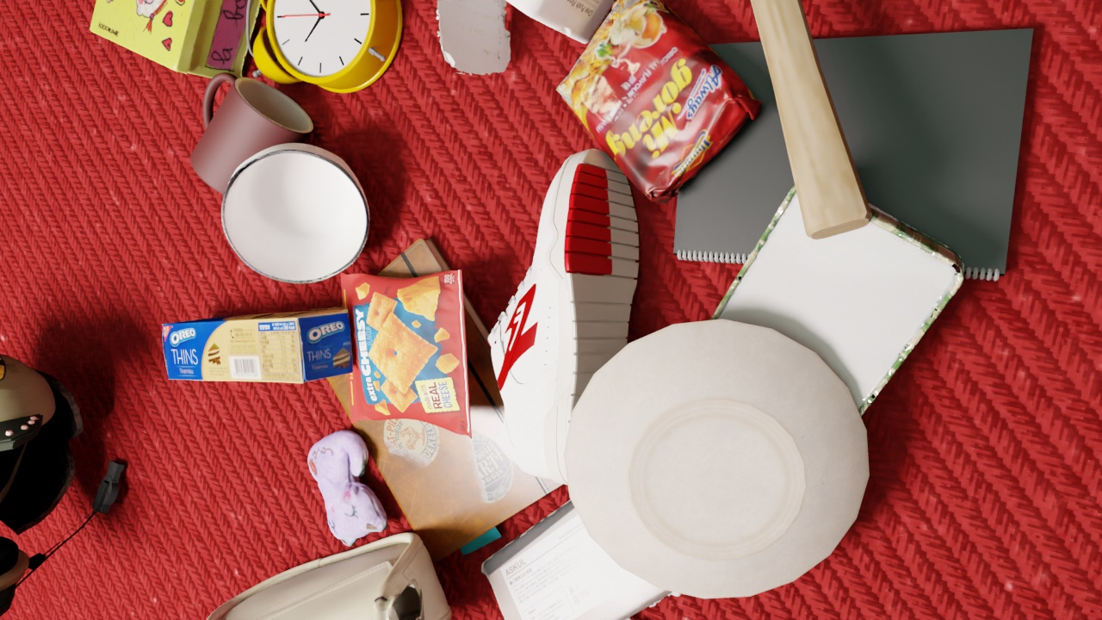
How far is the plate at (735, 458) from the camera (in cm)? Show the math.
Edges: (564, 456), (868, 454)
Real size ≈ 18.8 cm
Size in pixels = √((868 − 564)² + (456 − 454)²) = 304 px
Focal length ≈ 790 px
Distance = focal length × real size ÷ size in pixels = 790 × 18.8 ÷ 304 = 48.9 cm
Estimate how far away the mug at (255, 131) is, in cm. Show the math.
Edges: (193, 168), (295, 101)
Real size ≈ 10.8 cm
Size in pixels = √((295 − 193)² + (168 − 101)²) = 122 px
Distance = focal length × real size ÷ size in pixels = 790 × 10.8 ÷ 122 = 69.9 cm
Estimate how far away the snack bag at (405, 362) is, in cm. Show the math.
Edges: (456, 270), (456, 433)
Real size ≈ 13.3 cm
Size in pixels = 433 − 270 = 163 px
Distance = focal length × real size ÷ size in pixels = 790 × 13.3 ÷ 163 = 64.5 cm
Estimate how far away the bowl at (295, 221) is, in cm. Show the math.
Edges: (221, 213), (369, 213)
Real size ≈ 12.3 cm
Size in pixels = 369 − 221 = 148 px
Distance = focal length × real size ÷ size in pixels = 790 × 12.3 ÷ 148 = 65.7 cm
